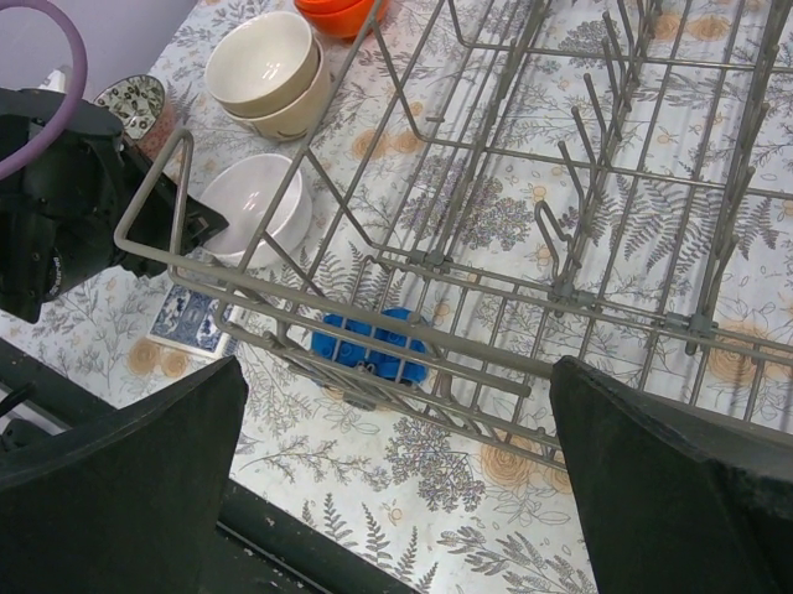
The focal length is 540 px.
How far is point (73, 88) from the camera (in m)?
0.298
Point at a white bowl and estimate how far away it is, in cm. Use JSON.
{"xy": [283, 126], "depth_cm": 52.1}
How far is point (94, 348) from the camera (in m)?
0.544
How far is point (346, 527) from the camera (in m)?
0.397
